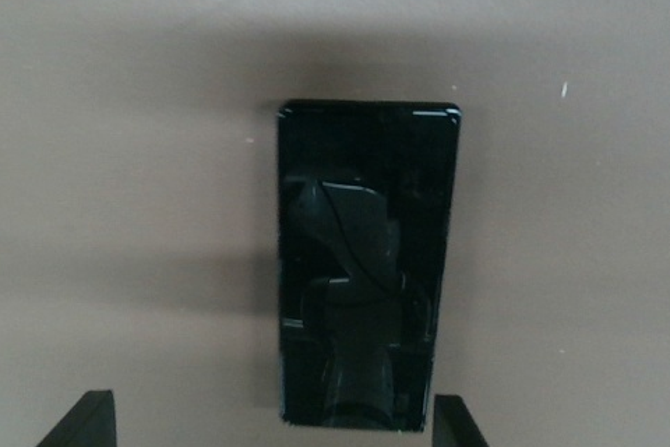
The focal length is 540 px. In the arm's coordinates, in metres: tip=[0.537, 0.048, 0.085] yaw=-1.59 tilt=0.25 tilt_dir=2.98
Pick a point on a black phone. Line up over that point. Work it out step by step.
Black phone: at (365, 166)
Where the gripper would land: (293, 290)
Gap right in the picture ≈ 0.030 m
Gap up in the picture ≈ 0.056 m
Picture right, in the arm's axes = (cos(yaw), sin(yaw)) = (cos(-1.59), sin(-1.59)) = (-0.019, -1.000)
Picture up, in the arm's axes = (-sin(yaw), cos(yaw)) = (1.000, -0.019)
Move = gap right * picture right + gap up * picture up = 0.030 * (-0.019, -1.000) + 0.056 * (1.000, -0.019) = (0.055, -0.031) m
Target = tip + move = (0.537, 0.048) + (0.055, -0.031) = (0.592, 0.017) m
Length of the move = sqrt(0.055^2 + (-0.031)^2) = 0.063 m
Lined up to begin with (within 0.02 m)? 0.063 >= 0.02, so no
